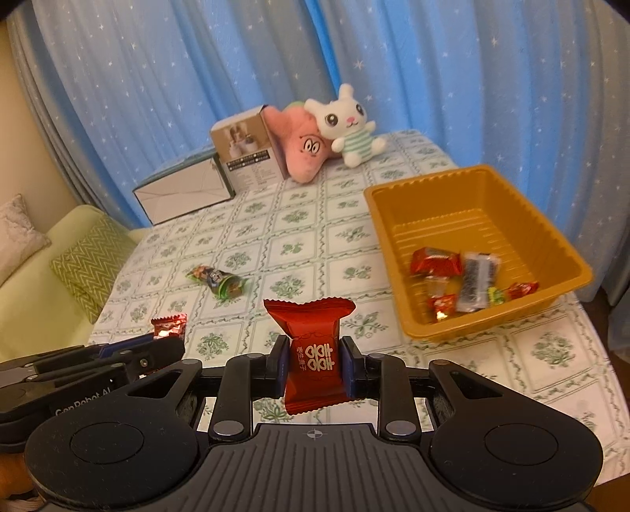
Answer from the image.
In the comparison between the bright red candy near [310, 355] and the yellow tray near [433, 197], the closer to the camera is the bright red candy.
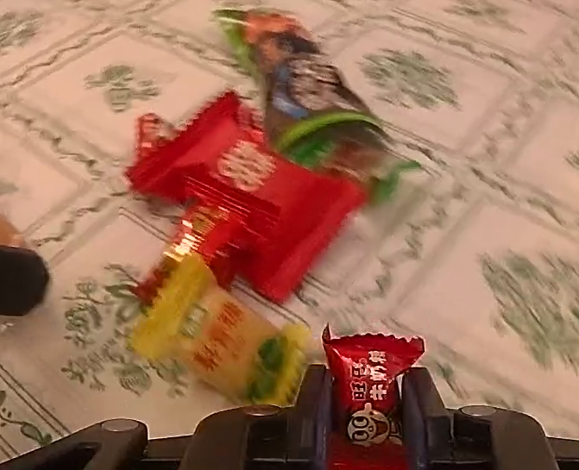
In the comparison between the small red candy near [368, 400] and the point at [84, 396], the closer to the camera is the small red candy near [368, 400].
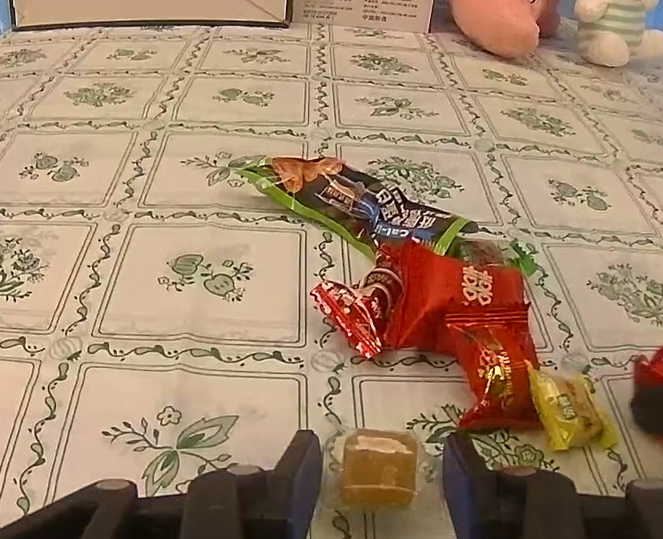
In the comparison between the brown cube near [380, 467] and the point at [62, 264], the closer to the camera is the brown cube near [380, 467].
